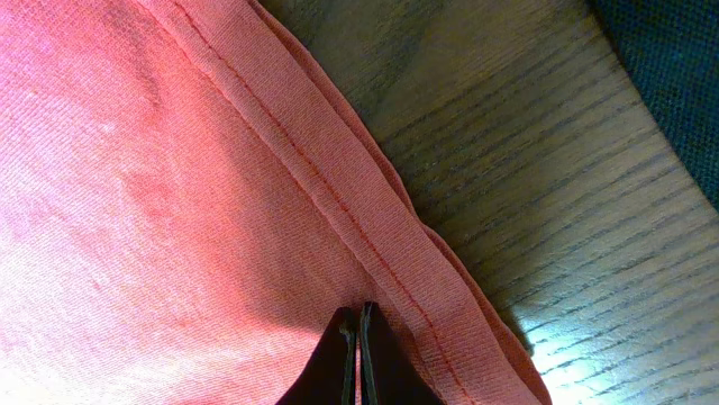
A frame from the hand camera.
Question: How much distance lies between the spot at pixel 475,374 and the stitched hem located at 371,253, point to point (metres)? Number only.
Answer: 0.038

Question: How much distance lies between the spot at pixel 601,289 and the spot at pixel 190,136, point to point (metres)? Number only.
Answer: 0.104

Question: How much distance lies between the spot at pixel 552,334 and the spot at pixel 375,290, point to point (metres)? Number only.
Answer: 0.044

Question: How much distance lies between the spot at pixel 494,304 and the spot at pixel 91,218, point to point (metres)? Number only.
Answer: 0.111

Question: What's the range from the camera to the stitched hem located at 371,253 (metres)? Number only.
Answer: 0.086

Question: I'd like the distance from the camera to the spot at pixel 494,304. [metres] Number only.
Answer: 0.089

